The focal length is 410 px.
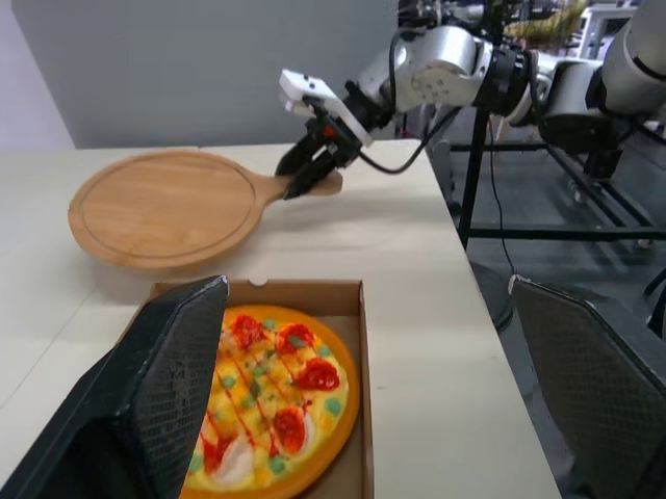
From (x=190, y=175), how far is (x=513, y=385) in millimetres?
384

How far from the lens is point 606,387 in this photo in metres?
0.067

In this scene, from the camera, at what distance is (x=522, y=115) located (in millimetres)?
383

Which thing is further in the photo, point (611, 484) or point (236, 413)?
point (236, 413)

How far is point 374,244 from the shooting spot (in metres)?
0.454

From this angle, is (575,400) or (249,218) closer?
(575,400)

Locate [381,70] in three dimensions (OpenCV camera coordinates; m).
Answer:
(0.045, -0.174, 0.397)

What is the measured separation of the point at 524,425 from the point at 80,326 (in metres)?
0.370

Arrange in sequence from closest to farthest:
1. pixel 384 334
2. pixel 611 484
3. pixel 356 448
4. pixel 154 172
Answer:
pixel 611 484
pixel 356 448
pixel 384 334
pixel 154 172

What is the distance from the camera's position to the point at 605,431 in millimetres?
68

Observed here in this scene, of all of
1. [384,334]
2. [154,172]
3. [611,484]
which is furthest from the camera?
[154,172]

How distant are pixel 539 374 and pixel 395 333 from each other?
0.266m

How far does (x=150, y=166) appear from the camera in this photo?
462mm

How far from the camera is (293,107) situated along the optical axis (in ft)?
1.257

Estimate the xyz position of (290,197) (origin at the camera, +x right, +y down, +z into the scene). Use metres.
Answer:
(-0.047, -0.058, 0.449)

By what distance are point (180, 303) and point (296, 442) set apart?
0.214m

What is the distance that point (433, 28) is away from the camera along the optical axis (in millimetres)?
363

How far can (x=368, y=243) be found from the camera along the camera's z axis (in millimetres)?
456

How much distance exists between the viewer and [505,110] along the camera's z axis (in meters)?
0.385

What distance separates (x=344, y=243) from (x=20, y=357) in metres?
0.311

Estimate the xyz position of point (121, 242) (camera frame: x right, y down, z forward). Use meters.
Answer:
(-0.201, -0.007, 0.387)

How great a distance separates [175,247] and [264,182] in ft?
0.402

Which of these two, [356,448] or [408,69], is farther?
[408,69]
